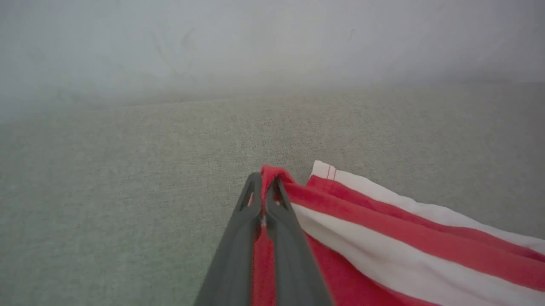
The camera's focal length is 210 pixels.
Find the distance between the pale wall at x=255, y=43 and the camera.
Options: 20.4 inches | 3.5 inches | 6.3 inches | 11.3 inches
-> 11.3 inches
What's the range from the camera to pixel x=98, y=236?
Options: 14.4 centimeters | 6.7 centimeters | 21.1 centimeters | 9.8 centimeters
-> 14.4 centimeters
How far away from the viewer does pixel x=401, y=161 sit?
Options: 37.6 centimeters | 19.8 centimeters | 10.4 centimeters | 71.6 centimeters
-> 19.8 centimeters
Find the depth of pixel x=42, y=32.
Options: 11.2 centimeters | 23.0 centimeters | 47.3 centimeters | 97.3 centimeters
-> 23.0 centimeters
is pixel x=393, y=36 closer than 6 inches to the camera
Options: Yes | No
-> No
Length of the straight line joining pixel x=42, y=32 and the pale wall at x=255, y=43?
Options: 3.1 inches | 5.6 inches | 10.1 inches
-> 10.1 inches
